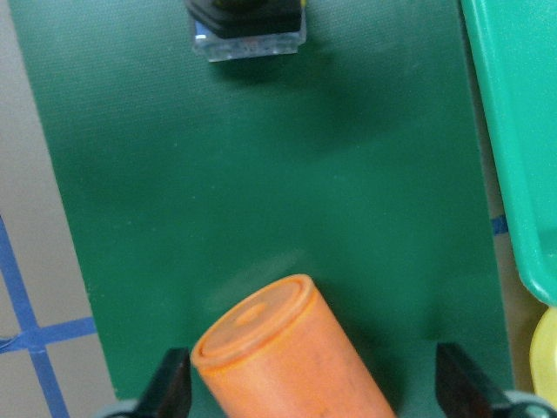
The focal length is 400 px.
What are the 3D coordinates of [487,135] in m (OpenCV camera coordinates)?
(0.098, -0.035, 0.190)

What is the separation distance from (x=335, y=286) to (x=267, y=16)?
9.2cm

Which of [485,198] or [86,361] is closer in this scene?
[485,198]

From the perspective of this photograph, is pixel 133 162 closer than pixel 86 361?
Yes

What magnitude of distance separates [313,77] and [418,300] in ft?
0.290

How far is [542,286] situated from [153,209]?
17.5 cm

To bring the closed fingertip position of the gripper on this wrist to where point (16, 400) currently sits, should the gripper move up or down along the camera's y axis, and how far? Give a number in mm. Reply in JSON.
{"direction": "down", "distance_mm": 51}

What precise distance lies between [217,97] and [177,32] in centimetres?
2.5

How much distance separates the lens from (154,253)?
14.6 cm

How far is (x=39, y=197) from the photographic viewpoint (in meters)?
0.214

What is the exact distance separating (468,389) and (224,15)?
126 mm

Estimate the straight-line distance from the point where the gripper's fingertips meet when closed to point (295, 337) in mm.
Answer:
46

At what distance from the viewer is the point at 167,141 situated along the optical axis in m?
0.142

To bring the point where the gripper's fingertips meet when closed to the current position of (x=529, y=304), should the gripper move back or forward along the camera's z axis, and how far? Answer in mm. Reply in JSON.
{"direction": "forward", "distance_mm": 52}

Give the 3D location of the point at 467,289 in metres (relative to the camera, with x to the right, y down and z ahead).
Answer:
(0.068, 0.029, 0.147)

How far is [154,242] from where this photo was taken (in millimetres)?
146

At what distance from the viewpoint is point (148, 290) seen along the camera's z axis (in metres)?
0.148

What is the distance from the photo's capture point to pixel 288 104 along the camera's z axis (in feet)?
0.462

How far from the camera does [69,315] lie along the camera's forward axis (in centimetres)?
22.2

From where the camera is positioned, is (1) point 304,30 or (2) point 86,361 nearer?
(1) point 304,30

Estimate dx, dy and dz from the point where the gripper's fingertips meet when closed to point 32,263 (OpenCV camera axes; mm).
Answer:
(-146, -28, 58)

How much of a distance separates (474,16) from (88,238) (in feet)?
0.602

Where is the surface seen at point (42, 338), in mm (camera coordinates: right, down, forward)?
(-132, 72, 224)

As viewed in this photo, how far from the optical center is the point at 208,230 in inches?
5.73

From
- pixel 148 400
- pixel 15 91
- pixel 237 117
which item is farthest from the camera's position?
pixel 15 91

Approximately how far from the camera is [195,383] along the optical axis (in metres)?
0.152

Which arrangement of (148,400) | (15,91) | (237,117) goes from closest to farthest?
(148,400) → (237,117) → (15,91)
